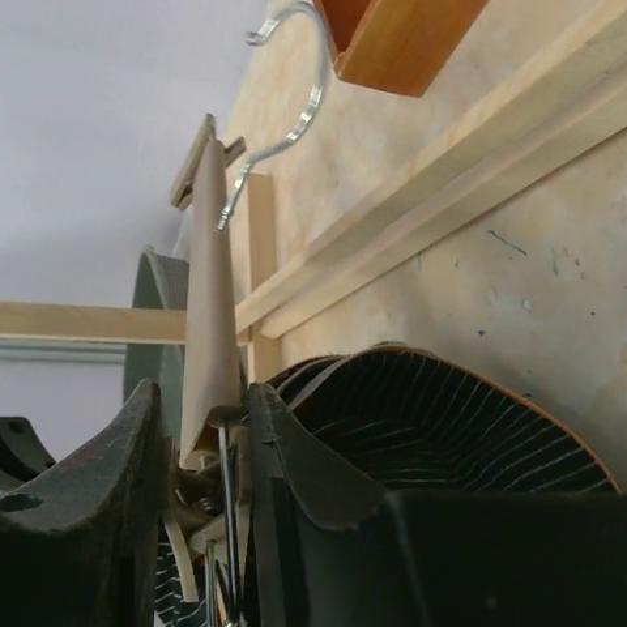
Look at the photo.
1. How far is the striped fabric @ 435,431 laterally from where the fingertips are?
7 cm to the right
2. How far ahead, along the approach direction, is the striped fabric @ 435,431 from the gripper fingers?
roughly 1 cm
